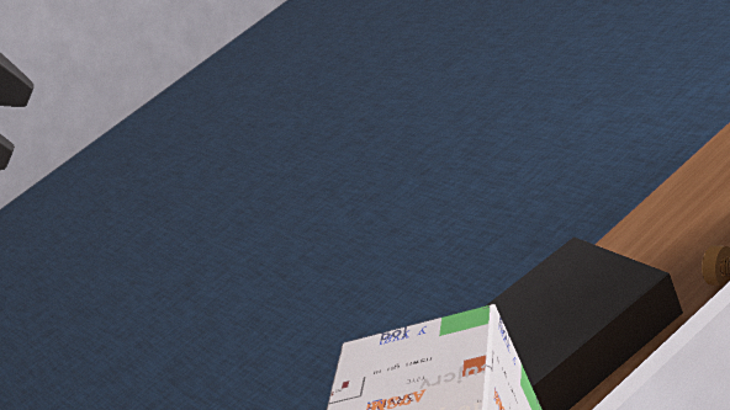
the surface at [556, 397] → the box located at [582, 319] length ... 0.04 meters
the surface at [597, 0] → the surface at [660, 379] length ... 2.56 meters
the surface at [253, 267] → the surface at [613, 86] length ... 0.85 meters
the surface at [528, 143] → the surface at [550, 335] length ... 1.88 meters
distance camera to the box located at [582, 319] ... 0.52 meters
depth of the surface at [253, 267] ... 2.40 meters
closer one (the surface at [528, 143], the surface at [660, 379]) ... The surface at [660, 379]
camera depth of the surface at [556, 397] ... 0.50 meters
